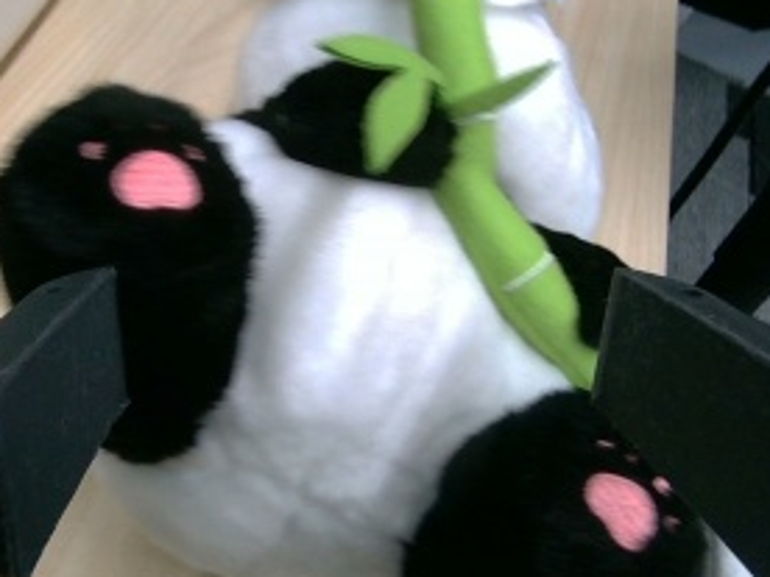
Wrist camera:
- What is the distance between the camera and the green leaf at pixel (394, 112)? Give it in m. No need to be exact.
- around 0.14 meters
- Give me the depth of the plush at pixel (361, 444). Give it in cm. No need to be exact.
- around 13 centimeters
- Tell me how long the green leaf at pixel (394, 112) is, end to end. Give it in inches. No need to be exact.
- around 1 inch
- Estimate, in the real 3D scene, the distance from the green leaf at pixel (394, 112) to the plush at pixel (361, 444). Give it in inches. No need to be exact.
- around 3 inches
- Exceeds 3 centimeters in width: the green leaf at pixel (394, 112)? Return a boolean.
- false
